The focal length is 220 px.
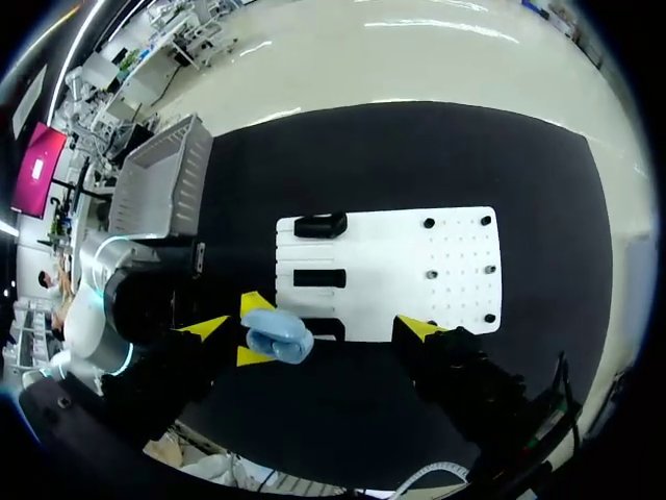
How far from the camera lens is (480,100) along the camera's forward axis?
0.92 meters

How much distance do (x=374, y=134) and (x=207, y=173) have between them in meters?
0.31

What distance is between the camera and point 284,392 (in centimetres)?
26.6

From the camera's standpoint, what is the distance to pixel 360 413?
232 mm

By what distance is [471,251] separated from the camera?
222mm

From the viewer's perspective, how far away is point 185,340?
69 millimetres

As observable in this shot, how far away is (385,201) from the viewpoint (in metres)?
0.27

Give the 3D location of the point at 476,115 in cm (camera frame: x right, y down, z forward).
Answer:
(25.1, -20.8, 24.4)

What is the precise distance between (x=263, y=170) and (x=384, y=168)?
0.19 m

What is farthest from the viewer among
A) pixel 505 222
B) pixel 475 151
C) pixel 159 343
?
pixel 475 151

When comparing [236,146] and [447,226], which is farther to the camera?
[236,146]

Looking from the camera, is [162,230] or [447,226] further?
[162,230]

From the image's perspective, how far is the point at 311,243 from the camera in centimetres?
28.1

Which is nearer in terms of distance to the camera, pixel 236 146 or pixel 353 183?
pixel 353 183

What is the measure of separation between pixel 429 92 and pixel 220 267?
1.50 m

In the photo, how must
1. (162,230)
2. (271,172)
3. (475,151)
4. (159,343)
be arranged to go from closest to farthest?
(159,343) < (475,151) < (271,172) < (162,230)

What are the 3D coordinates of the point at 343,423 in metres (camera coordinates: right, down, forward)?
(0.033, 0.257, 0.235)

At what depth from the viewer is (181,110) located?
1836mm

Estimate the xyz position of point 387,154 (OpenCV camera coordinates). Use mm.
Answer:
(92, -123, 278)

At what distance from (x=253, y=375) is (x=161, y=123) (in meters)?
3.07

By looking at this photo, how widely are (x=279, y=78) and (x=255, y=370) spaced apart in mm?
1949

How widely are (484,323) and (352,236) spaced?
0.674ft

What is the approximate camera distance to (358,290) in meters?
0.26
